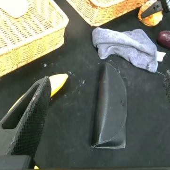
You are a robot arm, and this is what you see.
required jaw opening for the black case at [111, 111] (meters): 0.062
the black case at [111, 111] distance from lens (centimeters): 29.2
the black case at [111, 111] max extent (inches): 6.6
